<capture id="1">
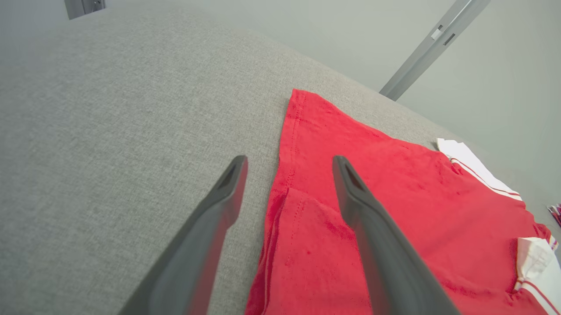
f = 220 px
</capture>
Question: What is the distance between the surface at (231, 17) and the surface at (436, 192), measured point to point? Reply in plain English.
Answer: ~67.9 cm

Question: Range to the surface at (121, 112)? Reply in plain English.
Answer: I'd say 17.5 cm.

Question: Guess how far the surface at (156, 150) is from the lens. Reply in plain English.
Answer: 16.5 cm, roughly.

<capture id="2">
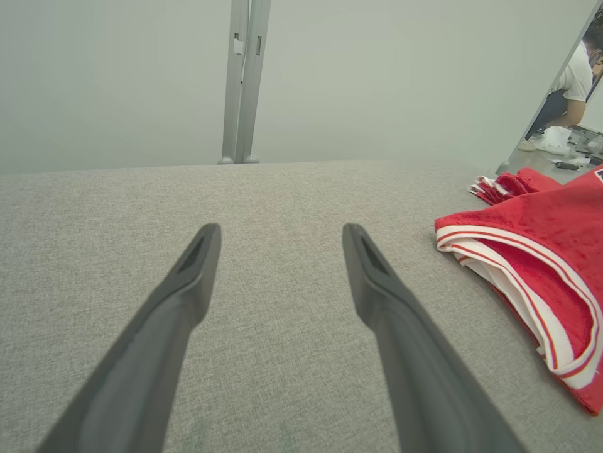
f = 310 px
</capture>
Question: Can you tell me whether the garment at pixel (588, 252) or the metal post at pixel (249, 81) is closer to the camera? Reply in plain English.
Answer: The garment is closer to the camera.

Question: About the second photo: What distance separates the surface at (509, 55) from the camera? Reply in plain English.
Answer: I'd say 88.3 cm.

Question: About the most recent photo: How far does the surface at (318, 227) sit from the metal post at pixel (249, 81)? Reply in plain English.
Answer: Around 46.2 cm, point to point.

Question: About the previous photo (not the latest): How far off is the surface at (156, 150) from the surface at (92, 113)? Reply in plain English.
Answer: approx 6.2 cm

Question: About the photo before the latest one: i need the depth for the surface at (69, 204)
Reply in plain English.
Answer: Around 12.6 cm.

